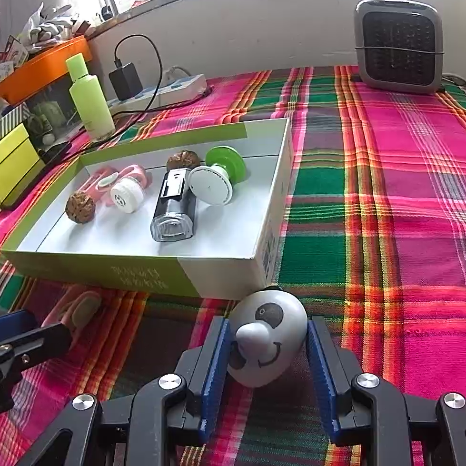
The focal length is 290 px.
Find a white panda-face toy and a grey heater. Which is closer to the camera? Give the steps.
White panda-face toy: pixel (268, 322), depth ≈ 11.6 cm
Grey heater: pixel (398, 34), depth ≈ 26.2 cm
Depths: 11.6 < 26.2
Closer to the camera: white panda-face toy
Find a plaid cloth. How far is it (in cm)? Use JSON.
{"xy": [445, 260], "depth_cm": 14.6}
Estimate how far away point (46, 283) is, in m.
0.196
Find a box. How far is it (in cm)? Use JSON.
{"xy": [228, 258], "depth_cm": 12.8}
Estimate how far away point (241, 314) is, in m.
0.123
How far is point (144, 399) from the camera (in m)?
0.069
